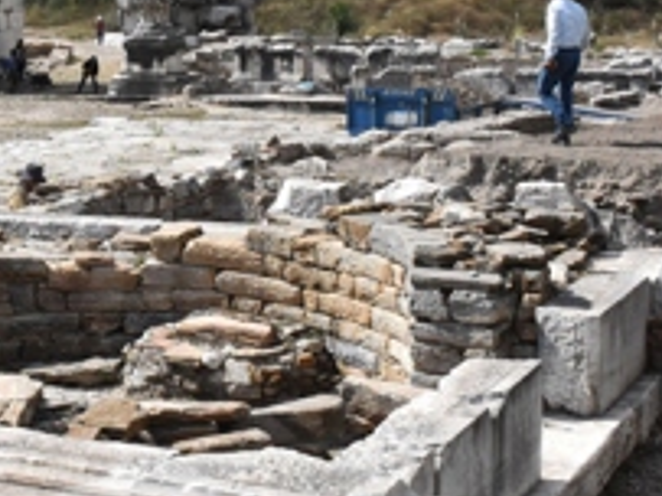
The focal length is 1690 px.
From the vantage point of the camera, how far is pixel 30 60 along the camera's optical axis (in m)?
29.8

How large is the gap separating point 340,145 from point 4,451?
30.4ft

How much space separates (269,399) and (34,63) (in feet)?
74.6

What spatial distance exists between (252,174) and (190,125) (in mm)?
7128

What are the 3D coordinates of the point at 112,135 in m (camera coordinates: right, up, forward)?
(-2.53, 1.30, 19.43)

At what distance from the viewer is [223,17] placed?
1047 inches

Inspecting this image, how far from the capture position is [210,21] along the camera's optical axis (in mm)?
26536

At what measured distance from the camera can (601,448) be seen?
6913 millimetres

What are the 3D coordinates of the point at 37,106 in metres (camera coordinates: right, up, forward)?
(-4.01, 1.94, 22.81)

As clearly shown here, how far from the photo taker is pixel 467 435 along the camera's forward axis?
223 inches

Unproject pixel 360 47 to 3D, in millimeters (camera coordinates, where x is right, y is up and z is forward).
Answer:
(430, 2992, 25271)

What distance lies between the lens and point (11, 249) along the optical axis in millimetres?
9145

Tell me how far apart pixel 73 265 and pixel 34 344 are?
18.2 inches

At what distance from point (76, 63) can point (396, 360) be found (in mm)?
22564

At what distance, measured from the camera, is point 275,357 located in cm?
782

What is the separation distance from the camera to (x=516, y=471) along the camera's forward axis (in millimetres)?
6208

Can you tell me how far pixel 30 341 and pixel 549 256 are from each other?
272 cm

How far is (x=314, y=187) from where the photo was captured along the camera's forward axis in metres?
9.79

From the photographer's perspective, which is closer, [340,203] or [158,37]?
[340,203]
